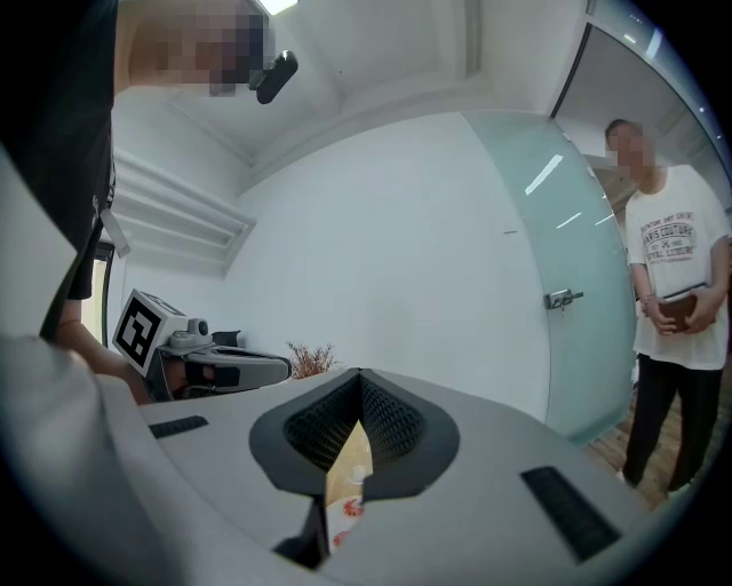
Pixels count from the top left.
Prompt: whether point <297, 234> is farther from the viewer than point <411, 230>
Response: yes

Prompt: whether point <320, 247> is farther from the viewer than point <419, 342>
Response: yes

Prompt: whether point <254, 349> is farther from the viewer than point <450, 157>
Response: yes

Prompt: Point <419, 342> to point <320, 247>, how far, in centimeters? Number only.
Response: 84.4

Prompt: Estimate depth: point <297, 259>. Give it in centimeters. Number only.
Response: 116.4

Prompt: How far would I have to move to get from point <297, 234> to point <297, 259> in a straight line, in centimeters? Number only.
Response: 19.6

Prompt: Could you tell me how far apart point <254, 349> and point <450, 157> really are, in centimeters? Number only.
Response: 201.6

